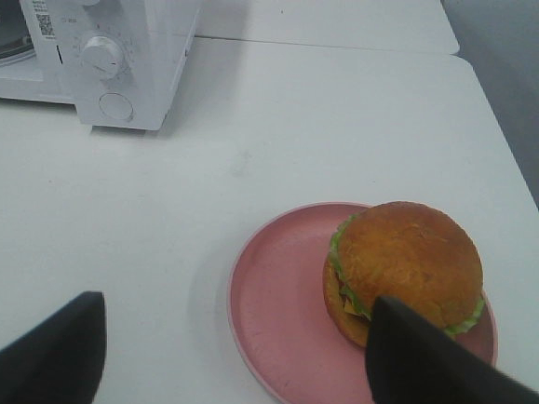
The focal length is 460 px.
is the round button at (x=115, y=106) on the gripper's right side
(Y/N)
N.

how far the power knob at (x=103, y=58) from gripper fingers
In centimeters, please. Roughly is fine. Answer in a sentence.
The distance from the fingertips to the power knob at (x=103, y=58) is 38 cm.

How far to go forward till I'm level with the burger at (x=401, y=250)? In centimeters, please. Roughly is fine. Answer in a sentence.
Ignoring sideways offset, the burger at (x=401, y=250) is ahead of the fingertips along the gripper's axis by 18 cm.

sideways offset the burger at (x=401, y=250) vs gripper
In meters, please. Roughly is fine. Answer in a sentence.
Taken left-right from the claw, the burger at (x=401, y=250) is located 0.11 m to the right.

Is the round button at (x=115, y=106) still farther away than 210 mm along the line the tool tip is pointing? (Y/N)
Y.

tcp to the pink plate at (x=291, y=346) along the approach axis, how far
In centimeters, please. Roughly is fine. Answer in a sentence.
The approach-axis offset between the TCP and the pink plate at (x=291, y=346) is 21 cm.

